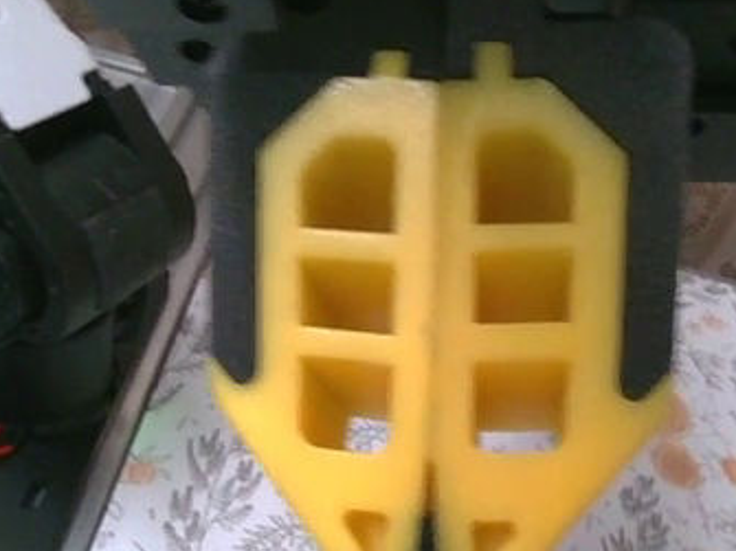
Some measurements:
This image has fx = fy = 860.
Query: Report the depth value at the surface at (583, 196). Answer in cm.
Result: around 9.0 centimetres
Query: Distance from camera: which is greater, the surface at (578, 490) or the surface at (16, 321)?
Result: the surface at (16, 321)
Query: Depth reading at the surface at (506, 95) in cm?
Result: around 9.2 centimetres
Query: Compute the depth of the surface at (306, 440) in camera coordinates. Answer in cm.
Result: around 9.5 centimetres
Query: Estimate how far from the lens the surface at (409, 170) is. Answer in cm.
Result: around 9.3 centimetres
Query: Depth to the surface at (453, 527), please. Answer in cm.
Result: around 9.1 centimetres
